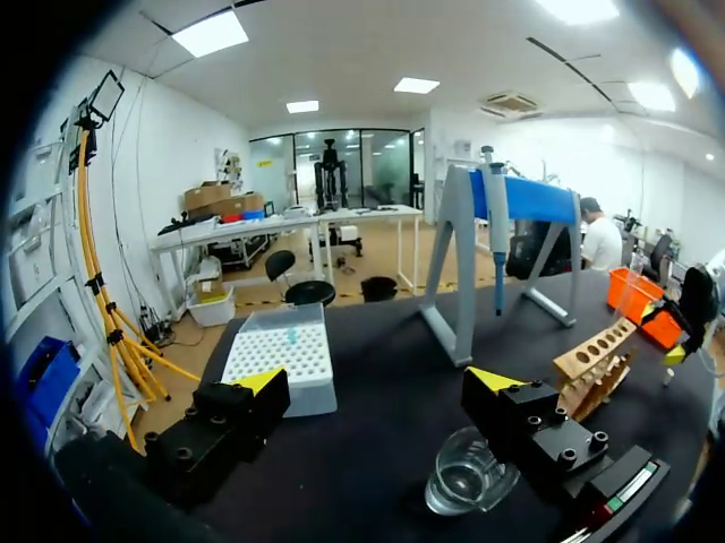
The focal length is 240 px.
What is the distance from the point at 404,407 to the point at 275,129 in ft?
20.172

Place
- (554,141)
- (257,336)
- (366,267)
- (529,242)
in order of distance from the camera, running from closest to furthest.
(257,336)
(529,242)
(366,267)
(554,141)

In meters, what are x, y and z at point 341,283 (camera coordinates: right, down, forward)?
(-0.332, 0.000, 2.435)

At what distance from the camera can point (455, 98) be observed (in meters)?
3.144

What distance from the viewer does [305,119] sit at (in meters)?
4.495

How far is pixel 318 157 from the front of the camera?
504.2cm

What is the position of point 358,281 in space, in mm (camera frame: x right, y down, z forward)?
(-161, -24, 2468)

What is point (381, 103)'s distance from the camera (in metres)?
3.764

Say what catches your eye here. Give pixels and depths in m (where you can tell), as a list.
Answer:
- beaker (465,481)
- tip box (284,356): 0.257 m

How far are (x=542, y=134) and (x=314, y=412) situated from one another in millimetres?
5648

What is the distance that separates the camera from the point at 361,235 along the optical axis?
162.72 inches

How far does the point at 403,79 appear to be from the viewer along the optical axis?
8.211 feet

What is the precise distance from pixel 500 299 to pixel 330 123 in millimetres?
5895

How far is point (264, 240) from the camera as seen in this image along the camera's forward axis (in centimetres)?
346.4

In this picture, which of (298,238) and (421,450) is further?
(298,238)

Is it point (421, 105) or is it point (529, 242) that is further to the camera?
point (421, 105)

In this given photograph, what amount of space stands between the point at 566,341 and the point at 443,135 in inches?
193.19

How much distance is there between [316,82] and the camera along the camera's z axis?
2538mm
